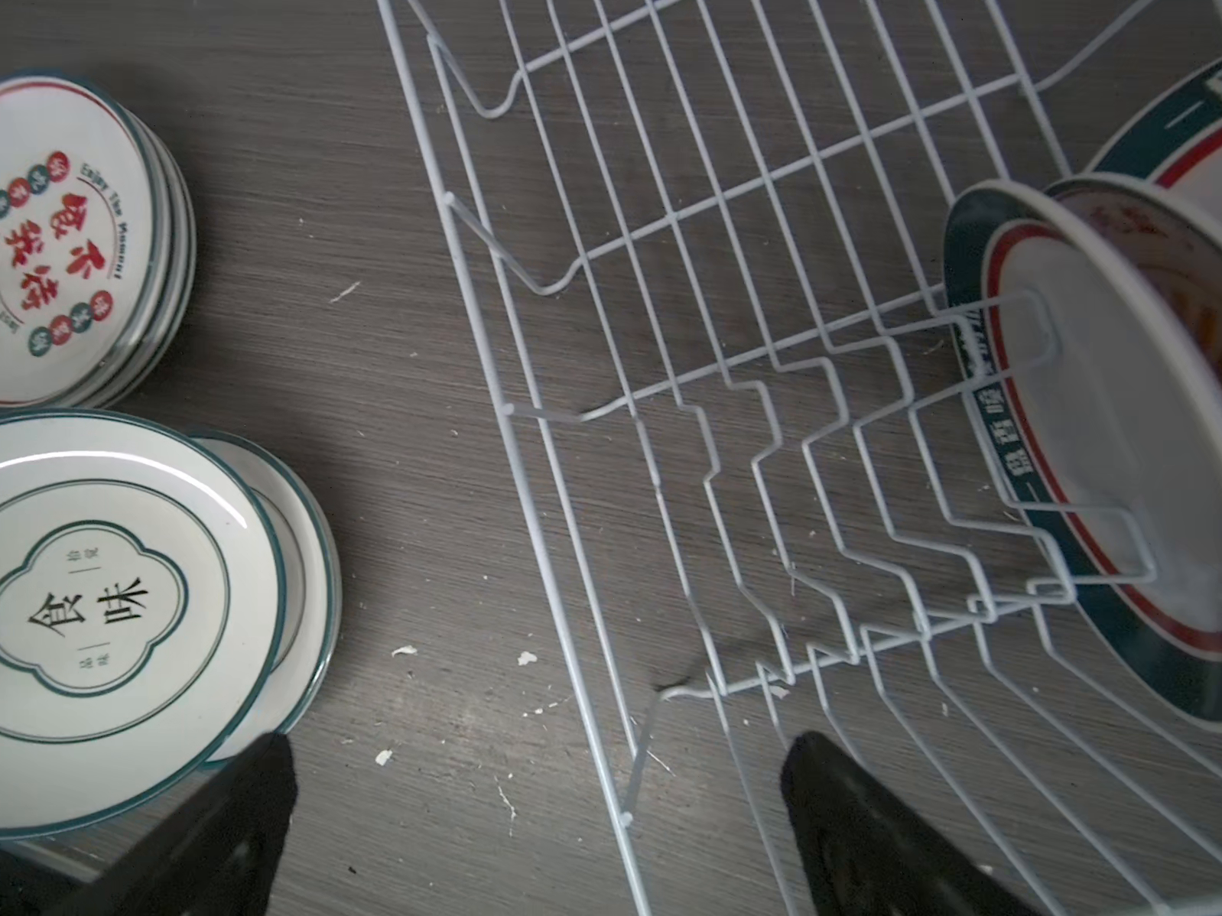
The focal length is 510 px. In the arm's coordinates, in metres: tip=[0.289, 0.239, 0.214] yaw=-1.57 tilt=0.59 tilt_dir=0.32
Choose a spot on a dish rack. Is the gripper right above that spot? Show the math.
Dish rack: pixel (792, 562)
Going straight down, the gripper lands at: (623, 592)
Offset right in the image ~ 0.091 m
Offset up in the image ~ 0.019 m
Image right, in the arm's axes = (cos(yaw), sin(yaw)) = (cos(-1.57), sin(-1.57)) = (0.001, -1.000)
Image up, in the arm's axes = (-sin(yaw), cos(yaw)) = (1.000, 0.001)
Move = offset right * image right + offset up * image up = 0.091 * (0.001, -1.000) + 0.019 * (1.000, 0.001) = (0.019, -0.091) m
Target = tip + move = (0.289, 0.239) + (0.019, -0.091) = (0.308, 0.148) m
Distance to move = sqrt(0.019**2 + (-0.091)**2) = 0.093 m
Lined up (within 0.02 m)? 0.093 >= 0.02, so no
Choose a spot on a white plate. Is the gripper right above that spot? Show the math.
White plate: pixel (12, 533)
Going straight down, the gripper lands at: (623, 592)
Offset right in the image ~ -0.314 m
Offset up in the image ~ 0.029 m
Image right, in the arm's axes = (cos(yaw), sin(yaw)) = (cos(-1.57), sin(-1.57)) = (0.001, -1.000)
Image up, in the arm's axes = (-sin(yaw), cos(yaw)) = (1.000, 0.001)
Move = offset right * image right + offset up * image up = -0.314 * (0.001, -1.000) + 0.029 * (1.000, 0.001) = (0.029, 0.314) m
Target = tip + move = (0.289, 0.239) + (0.029, 0.314) = (0.318, 0.553) m
Distance to move = sqrt(0.029**2 + 0.314**2) = 0.315 m
Lined up (within 0.02 m)? 0.315 >= 0.02, so no
